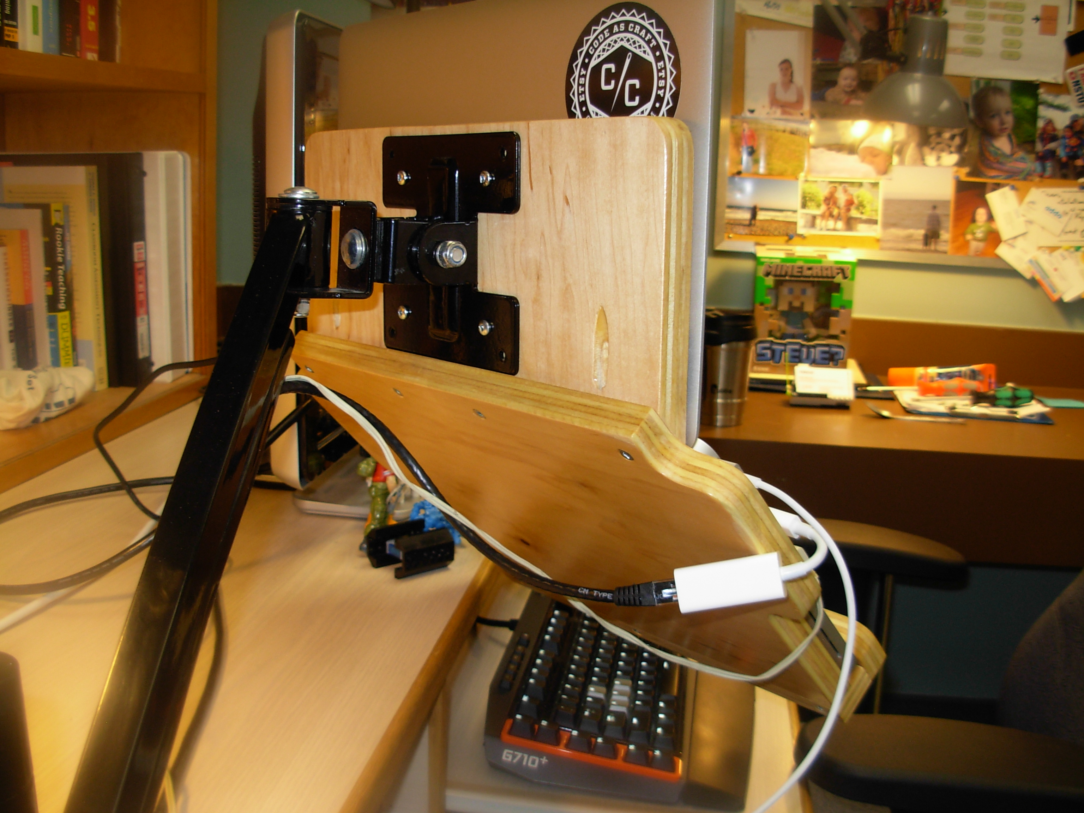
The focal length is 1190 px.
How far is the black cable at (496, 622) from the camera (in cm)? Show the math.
Opposite edges: (475, 621), (517, 624)
Actual span ≈ 3.8 cm
Span in pixels = sqrt((517 - 475)^2 + (624 - 621)^2) = 42 px
Distance = focal length * actual span / span in pixels = 1190 * 3.8 / 42 = 107.7 cm
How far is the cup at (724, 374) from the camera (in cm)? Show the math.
Opposite edges: (731, 309), (726, 426)
Actual span ≈ 17.4 cm
Span in pixels = sqrt((731 - 726)^2 + (426 - 309)^2) = 117 px
Distance = focal length * actual span / span in pixels = 1190 * 17.4 / 117 = 177.0 cm
